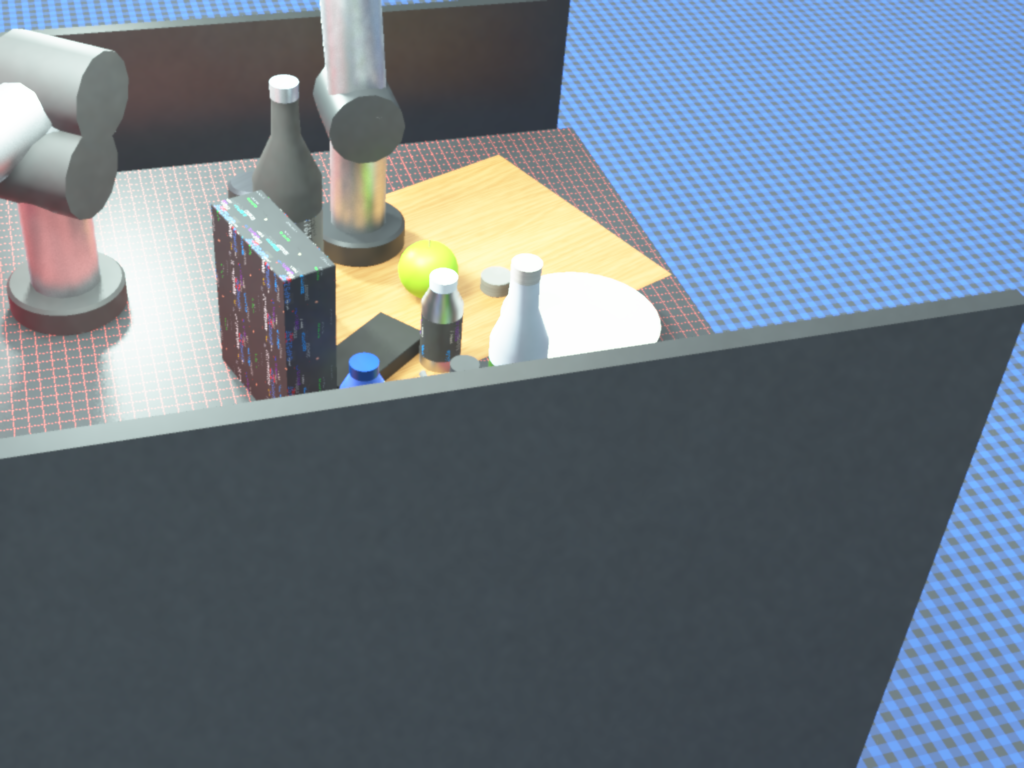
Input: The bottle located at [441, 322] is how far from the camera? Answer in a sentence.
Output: The bottle located at [441, 322] sits about 1.55 m away.
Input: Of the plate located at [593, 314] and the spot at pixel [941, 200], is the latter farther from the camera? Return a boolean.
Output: true
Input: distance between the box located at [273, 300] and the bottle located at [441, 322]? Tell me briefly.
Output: Looks like 0.22 m.
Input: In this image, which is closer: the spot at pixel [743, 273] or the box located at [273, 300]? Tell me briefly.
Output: Should be the box located at [273, 300].
